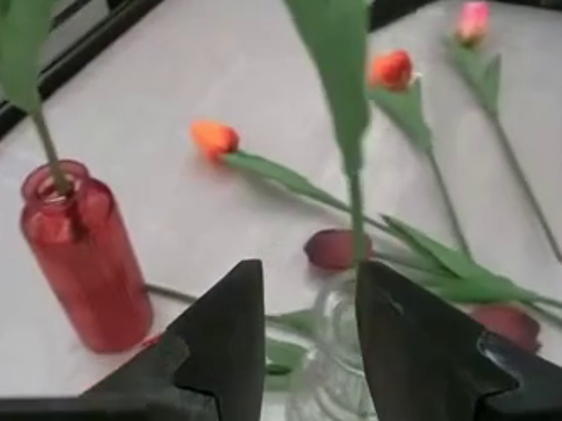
Q1. Estimate the straight-line distance from the gripper tips to the dark maroon tulip at <515, 323>.
Options: 0.130 meters | 0.270 meters | 0.062 meters | 0.030 meters
A1. 0.270 meters

Q2. Which way is the red vase from the gripper, left or right?
Options: left | right
A2. left

Q3. Sideways distance, fingertips to the stem at <63, 186>?
Options: 0.110 meters left | 0.110 meters right
A3. 0.110 meters left

Q4. The red vase — how far ahead of the fingertips along the approach axis?
Options: 0.163 meters | 0.082 meters
A4. 0.163 meters

